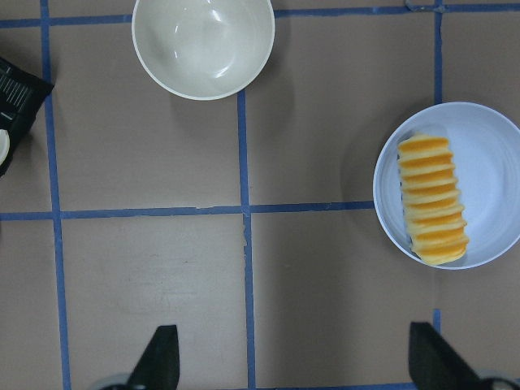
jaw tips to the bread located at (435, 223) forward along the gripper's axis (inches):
10.6
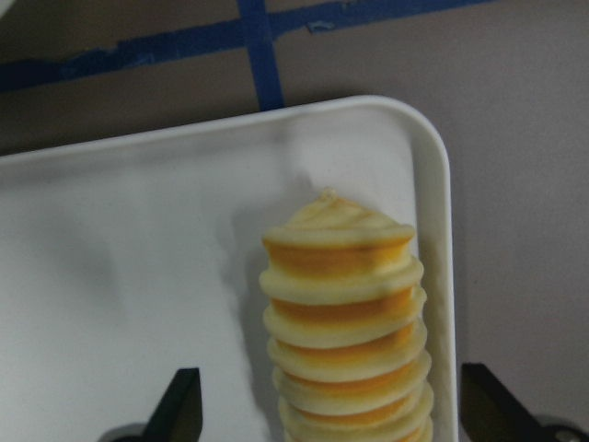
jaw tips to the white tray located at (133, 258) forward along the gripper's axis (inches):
1.1
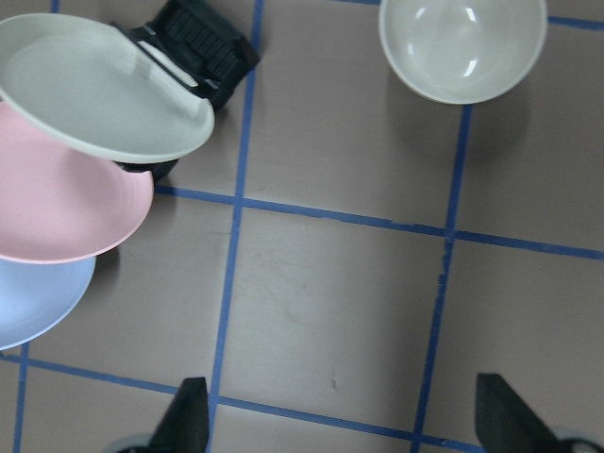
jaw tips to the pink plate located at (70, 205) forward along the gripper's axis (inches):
11.7
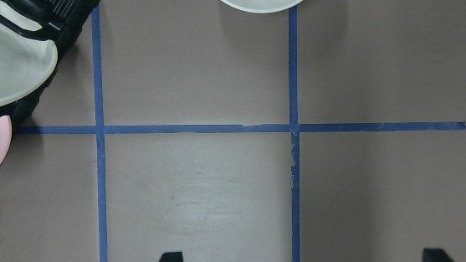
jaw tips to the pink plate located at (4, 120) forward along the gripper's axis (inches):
11.3
